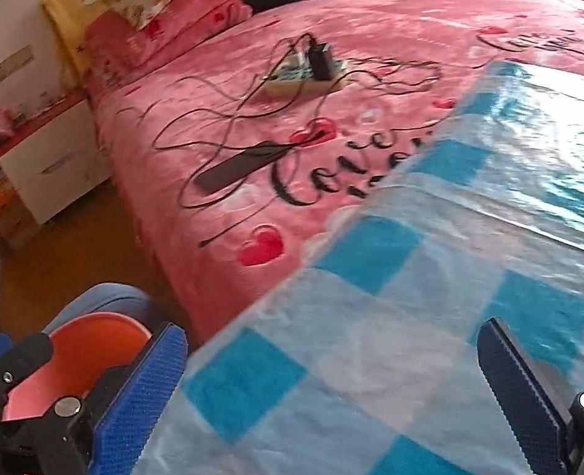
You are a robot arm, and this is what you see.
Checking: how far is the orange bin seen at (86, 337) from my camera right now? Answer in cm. 36.1
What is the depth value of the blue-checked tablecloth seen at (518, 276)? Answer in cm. 18.7
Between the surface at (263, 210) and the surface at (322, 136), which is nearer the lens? surface at (263, 210)
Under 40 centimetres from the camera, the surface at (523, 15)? No.
